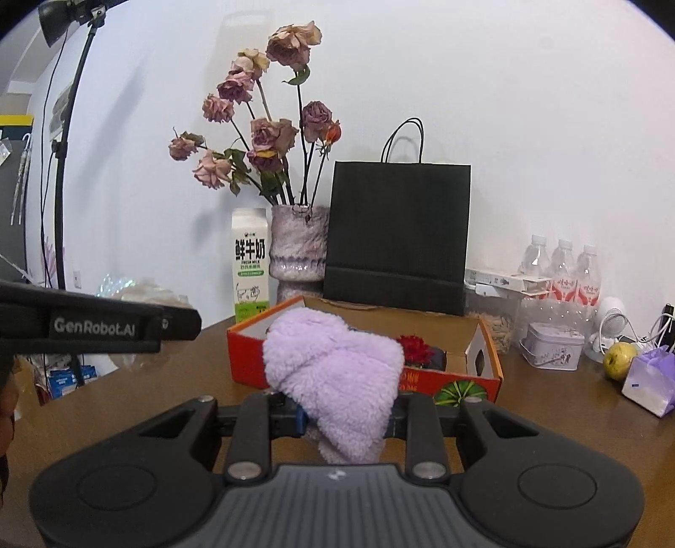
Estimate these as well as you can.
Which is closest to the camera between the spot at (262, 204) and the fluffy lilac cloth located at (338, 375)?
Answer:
The fluffy lilac cloth located at (338, 375).
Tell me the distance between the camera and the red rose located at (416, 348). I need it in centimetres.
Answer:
36 cm.
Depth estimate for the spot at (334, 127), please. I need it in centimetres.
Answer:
44 cm.
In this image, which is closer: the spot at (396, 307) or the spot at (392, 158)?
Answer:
The spot at (396, 307).
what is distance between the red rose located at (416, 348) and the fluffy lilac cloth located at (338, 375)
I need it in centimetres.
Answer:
29 cm.
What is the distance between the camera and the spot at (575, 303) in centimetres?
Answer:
48 cm.
